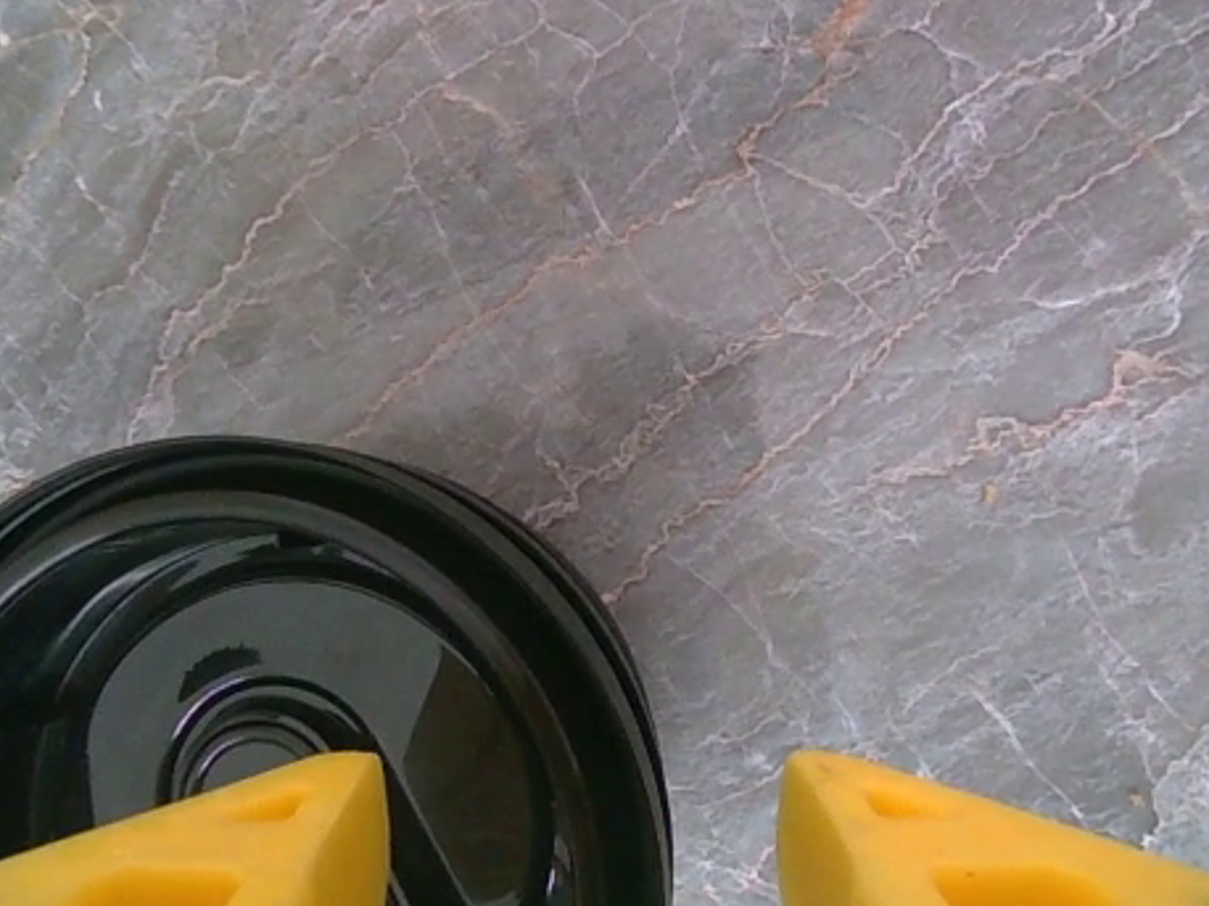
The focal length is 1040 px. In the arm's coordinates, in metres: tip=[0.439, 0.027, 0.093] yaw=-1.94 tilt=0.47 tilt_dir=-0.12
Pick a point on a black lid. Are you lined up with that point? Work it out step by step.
Black lid: at (183, 616)
Going straight down, the gripper lands at: (596, 754)
Gap right in the image ≈ -0.050 m
Gap up in the image ≈ 0.011 m
Image right, in the arm's axes = (cos(yaw), sin(yaw)) = (cos(-1.94), sin(-1.94)) = (-0.361, -0.933)
Image up, in the arm's axes = (-sin(yaw), cos(yaw)) = (0.933, -0.361)
Move = gap right * image right + gap up * image up = -0.050 * (-0.361, -0.933) + 0.011 * (0.933, -0.361) = (0.028, 0.043) m
New position = tip + move = (0.439, 0.027) + (0.028, 0.043) = (0.467, 0.070) m
Distance to move = sqrt(0.028^2 + 0.043^2) = 0.051 m
Lined up (within 0.02 m)? 0.051 >= 0.02, so no
